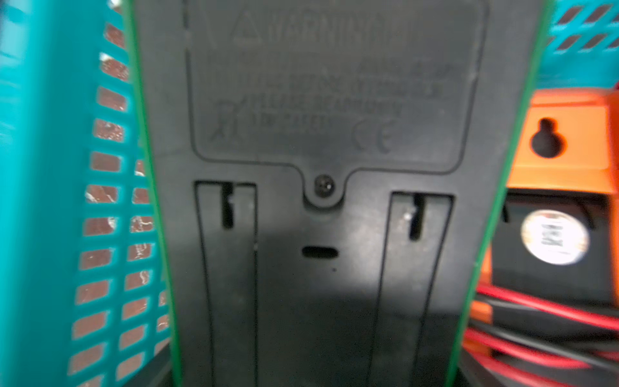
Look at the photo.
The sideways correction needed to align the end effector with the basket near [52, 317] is 3.1 inches left.
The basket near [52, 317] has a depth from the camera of 2.6 inches.
